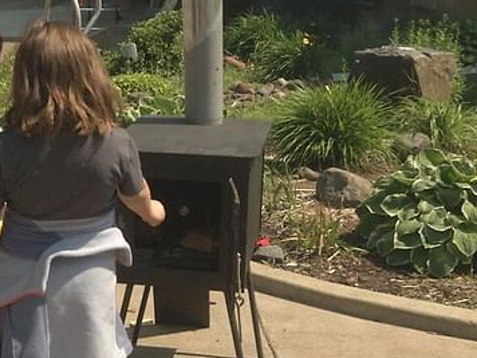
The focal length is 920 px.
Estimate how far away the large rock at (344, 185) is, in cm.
602.0
